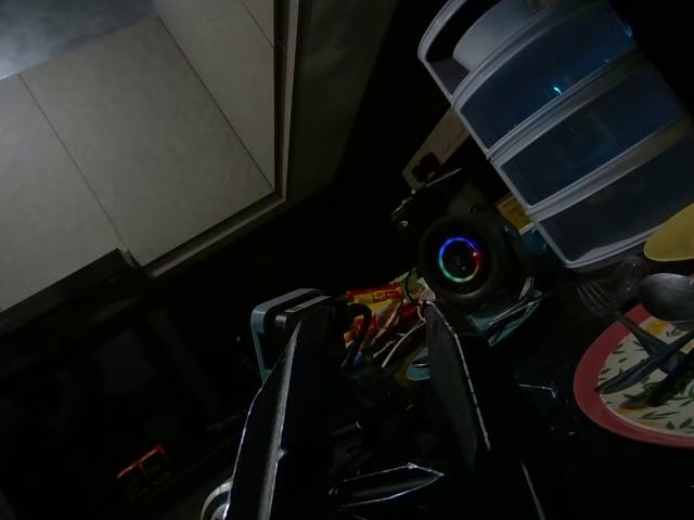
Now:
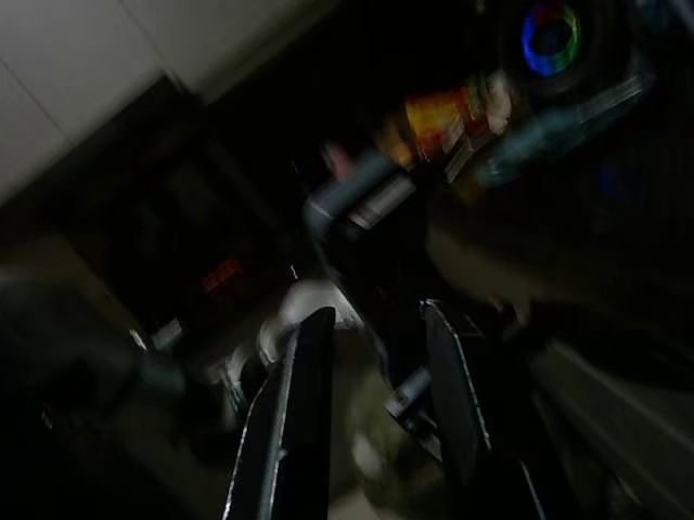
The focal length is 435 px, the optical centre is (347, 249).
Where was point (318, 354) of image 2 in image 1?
on the gripper
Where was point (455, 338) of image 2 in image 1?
on the gripper
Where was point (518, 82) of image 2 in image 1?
[437, 288]
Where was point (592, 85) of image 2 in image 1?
[496, 295]
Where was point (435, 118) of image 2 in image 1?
[370, 304]
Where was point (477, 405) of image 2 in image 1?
on the gripper
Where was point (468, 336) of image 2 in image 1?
on the gripper
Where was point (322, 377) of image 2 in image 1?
on the gripper
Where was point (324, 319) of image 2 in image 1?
on the gripper
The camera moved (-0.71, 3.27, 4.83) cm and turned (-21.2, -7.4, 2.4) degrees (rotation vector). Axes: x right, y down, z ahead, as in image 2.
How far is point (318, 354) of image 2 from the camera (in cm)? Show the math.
Match in image 1: it moves with the camera, so can't triangulate
Depth by eye ≈ 8.4 cm
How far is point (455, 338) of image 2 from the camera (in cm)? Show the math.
Match in image 1: it moves with the camera, so can't triangulate
Depth by eye ≈ 8.6 cm
